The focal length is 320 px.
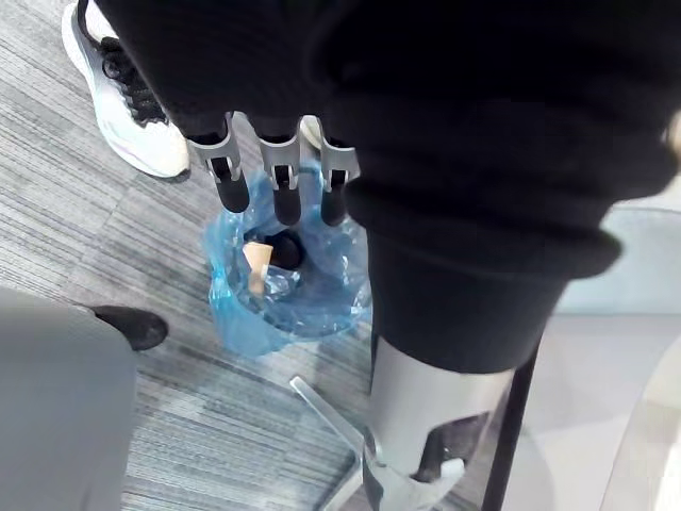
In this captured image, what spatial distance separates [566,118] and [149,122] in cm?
62.5

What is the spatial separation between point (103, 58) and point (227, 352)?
50.3 cm

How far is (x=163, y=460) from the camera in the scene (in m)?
0.533

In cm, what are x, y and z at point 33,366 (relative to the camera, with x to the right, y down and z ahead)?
(-16.5, 5.4, 16.7)

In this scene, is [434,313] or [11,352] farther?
[11,352]

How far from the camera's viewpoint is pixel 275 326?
14.18 inches

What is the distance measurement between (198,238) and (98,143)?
0.662 ft

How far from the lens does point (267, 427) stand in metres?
0.619

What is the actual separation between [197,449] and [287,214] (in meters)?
0.571

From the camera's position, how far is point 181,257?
0.556 m

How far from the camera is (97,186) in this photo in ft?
1.644

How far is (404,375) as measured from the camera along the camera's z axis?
0.284 ft

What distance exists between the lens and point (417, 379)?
8.5cm

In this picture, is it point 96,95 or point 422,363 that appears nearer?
point 422,363

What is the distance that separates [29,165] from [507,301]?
25.66 inches

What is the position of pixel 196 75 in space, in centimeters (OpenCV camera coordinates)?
(-3.2, -3.9, 6.7)

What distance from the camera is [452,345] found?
7.4 centimetres

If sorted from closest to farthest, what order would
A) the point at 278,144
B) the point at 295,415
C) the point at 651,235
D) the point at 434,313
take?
the point at 434,313
the point at 278,144
the point at 651,235
the point at 295,415

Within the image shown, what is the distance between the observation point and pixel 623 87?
40 millimetres

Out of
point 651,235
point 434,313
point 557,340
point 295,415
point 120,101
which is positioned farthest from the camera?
point 557,340

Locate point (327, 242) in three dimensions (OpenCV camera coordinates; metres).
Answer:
(-0.035, -0.035, 0.513)

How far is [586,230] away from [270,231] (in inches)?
19.81
